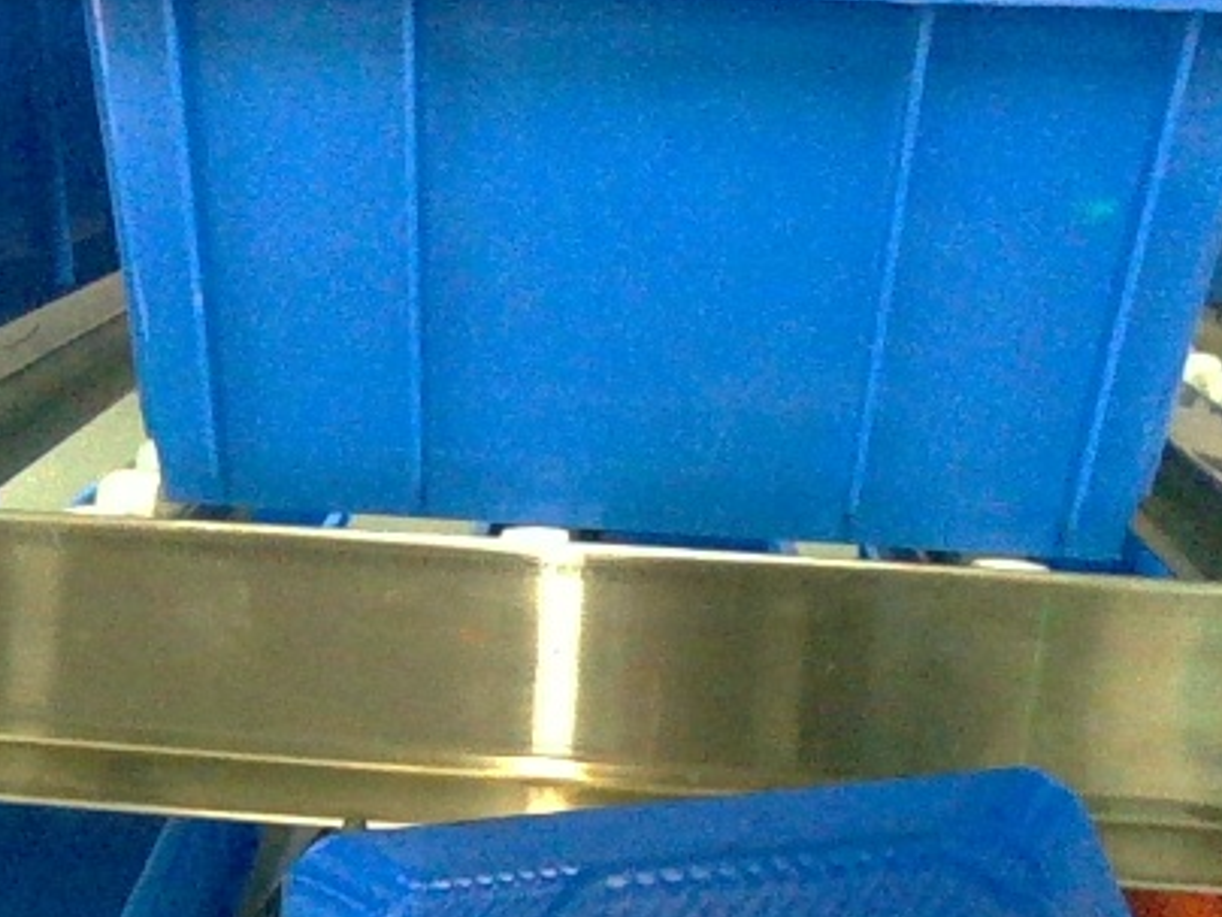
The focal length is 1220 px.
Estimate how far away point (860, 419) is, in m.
0.357
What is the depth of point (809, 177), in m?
0.328
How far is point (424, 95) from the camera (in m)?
0.328
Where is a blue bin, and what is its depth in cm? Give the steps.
Position in the image: (706, 237)
Endpoints: (118, 219), (1210, 256)
Size in the image = sqrt((1210 - 118)^2 + (256 - 219)^2) = 1093 px
Actual size ≈ 30.6 cm
Depth = focal length * actual size / size in the image = 1220 * 30.6 / 1093 = 34.2 cm
